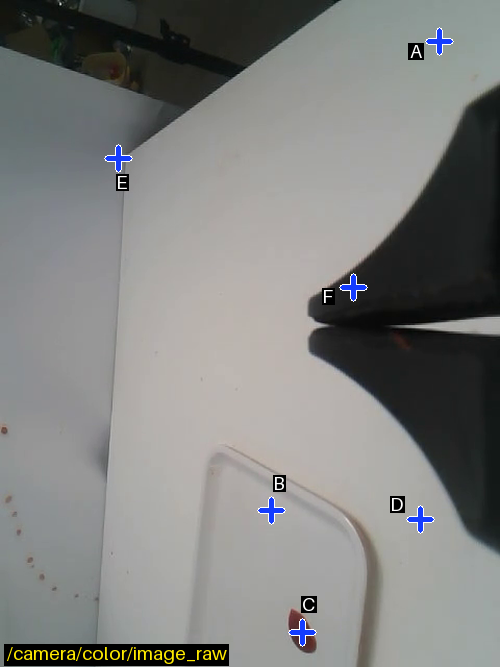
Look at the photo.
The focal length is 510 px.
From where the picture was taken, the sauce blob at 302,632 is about 36.3 centimetres away.
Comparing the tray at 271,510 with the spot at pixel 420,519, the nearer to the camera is the spot at pixel 420,519.
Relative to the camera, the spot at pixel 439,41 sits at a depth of 30.2 centimetres.
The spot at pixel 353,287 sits 9.3 centimetres from the camera.
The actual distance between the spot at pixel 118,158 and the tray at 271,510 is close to 51.6 centimetres.
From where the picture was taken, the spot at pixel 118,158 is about 70.3 centimetres away.
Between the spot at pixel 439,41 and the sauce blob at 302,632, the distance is 39.0 centimetres.
